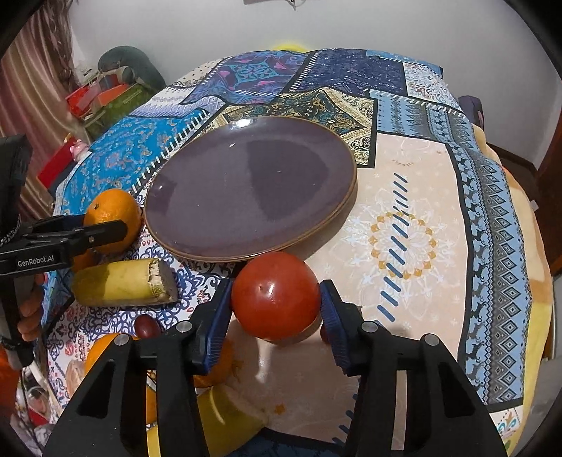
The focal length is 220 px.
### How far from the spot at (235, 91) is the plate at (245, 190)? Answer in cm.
26.6 cm

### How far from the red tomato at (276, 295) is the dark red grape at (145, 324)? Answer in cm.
9.7 cm

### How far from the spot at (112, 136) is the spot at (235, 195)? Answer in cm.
33.9 cm

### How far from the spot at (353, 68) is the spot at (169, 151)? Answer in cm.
34.5 cm

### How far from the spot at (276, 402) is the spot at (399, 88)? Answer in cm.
43.9 cm

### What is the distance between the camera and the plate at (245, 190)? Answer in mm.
187 mm

